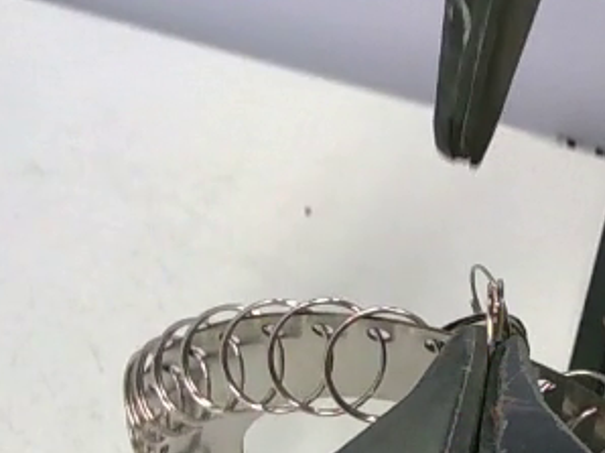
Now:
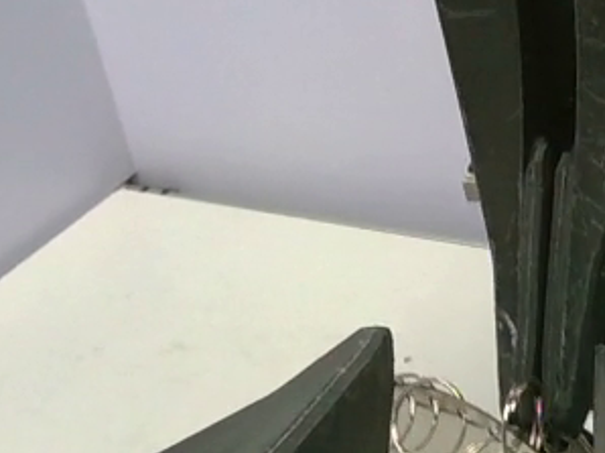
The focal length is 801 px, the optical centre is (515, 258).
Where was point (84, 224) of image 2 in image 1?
out of view
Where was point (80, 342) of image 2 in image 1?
out of view
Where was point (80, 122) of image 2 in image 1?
out of view
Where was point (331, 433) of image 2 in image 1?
on the gripper
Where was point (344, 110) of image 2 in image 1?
out of view
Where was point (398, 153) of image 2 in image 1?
out of view
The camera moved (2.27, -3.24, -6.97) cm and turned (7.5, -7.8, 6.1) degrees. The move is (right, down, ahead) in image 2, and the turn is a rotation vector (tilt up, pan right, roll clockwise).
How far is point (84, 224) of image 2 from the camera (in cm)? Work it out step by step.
In image 1: out of view, so can't triangulate
Depth by eye ~ 92.2 cm
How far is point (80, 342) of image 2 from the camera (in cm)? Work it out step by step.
In image 1: out of view, so can't triangulate
Depth by eye ~ 75.8 cm
